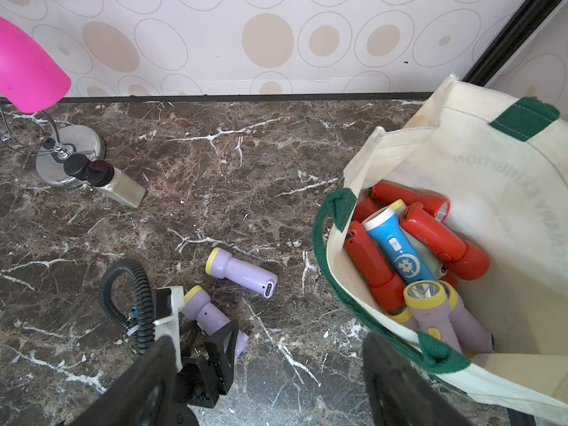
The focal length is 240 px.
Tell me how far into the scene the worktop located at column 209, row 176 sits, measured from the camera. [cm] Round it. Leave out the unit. 49
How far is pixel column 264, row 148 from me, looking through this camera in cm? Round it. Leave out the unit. 51
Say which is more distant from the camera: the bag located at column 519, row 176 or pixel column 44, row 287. pixel column 44, row 287
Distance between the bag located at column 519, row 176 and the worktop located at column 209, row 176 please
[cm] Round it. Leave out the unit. 47
